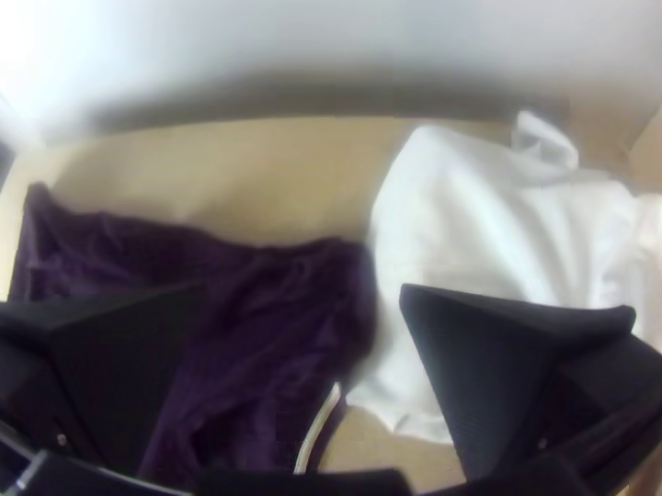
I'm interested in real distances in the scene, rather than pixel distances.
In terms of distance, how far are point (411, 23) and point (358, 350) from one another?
0.421 m

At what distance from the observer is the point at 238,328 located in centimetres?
23.6

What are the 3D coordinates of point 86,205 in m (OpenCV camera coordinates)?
(-0.345, -0.051, 0.347)

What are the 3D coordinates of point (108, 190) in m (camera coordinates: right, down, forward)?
(-0.303, -0.071, 0.347)

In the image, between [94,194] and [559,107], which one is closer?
[94,194]

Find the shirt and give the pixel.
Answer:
(259, 340)

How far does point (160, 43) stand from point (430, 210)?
1.784 ft

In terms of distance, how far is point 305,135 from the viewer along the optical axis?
0.316 metres

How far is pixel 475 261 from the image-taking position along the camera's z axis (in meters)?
0.193

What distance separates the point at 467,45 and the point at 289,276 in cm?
42.0

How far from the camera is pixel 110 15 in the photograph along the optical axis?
0.337 m

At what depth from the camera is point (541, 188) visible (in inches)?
7.38

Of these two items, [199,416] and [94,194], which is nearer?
[199,416]

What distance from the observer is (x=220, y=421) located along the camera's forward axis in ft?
0.690

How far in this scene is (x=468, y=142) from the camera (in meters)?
0.212

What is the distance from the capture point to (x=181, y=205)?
31.5 centimetres

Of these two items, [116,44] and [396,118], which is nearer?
[396,118]

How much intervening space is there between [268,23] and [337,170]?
29.0 centimetres
